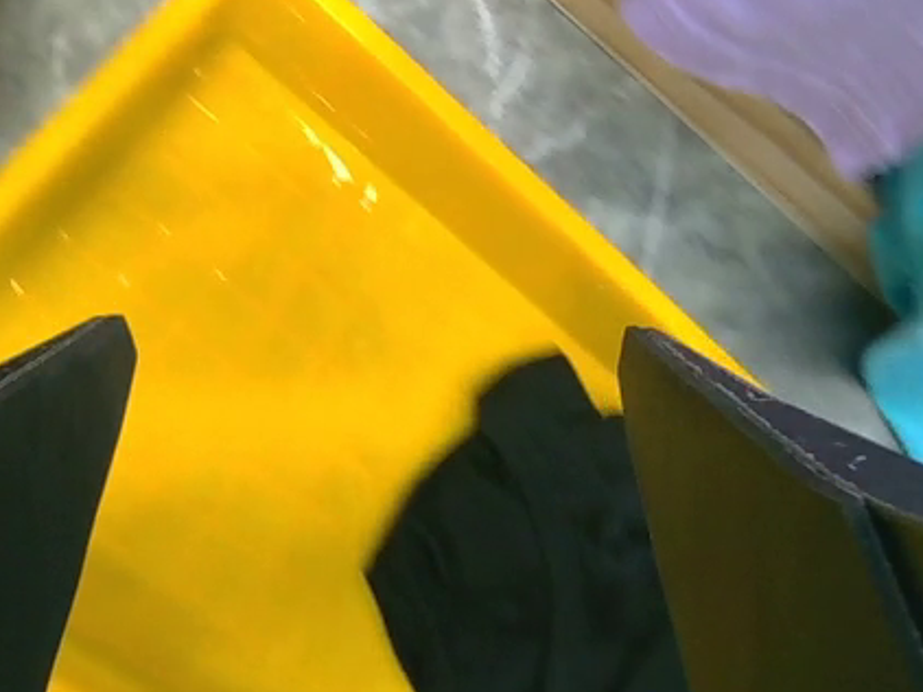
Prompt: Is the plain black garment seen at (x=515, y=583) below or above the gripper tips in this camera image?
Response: Below

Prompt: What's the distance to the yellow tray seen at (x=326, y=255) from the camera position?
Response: 36.2 cm

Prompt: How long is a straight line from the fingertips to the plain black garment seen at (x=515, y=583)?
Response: 23.6 cm

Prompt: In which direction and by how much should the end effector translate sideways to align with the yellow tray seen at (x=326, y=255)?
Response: Left by 3.0 cm

